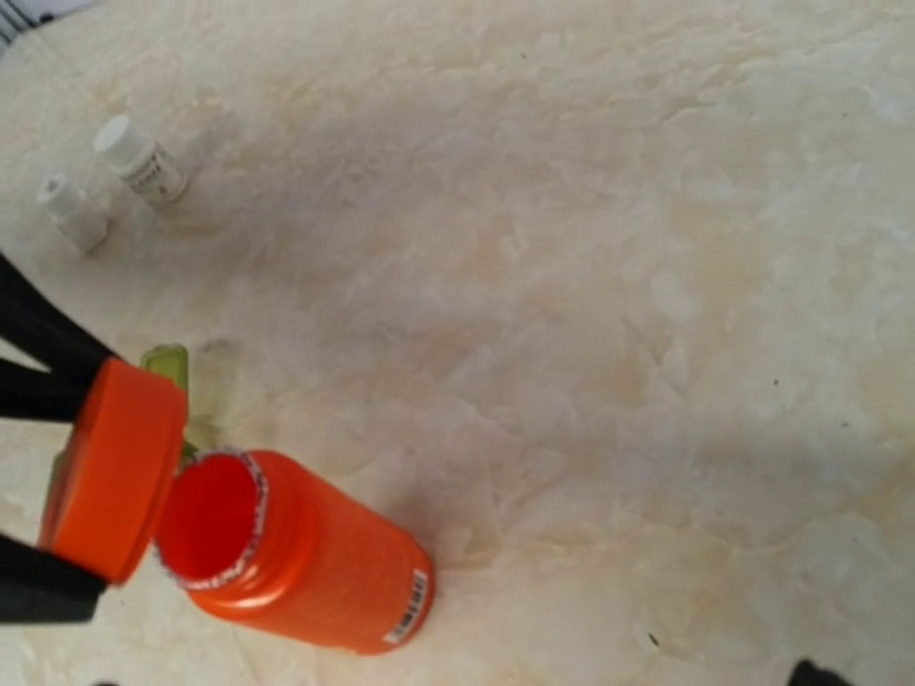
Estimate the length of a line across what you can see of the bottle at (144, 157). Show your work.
Physical span ≈ 3.1 cm
Edges: (122, 180), (158, 144)
Span in pixels = √((158 − 122)² + (180 − 144)²) = 51 px
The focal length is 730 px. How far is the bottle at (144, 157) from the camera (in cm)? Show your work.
Depth = focal length × physical span ÷ span in pixels = 730 × 3.1 ÷ 51 = 44.4 cm
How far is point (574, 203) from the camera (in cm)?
32.9
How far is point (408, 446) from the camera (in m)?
0.302
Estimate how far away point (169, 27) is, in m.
0.595
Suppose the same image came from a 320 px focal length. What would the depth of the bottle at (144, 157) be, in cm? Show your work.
Depth = focal length × physical span ÷ span in pixels = 320 × 3.1 ÷ 51 = 19.5 cm
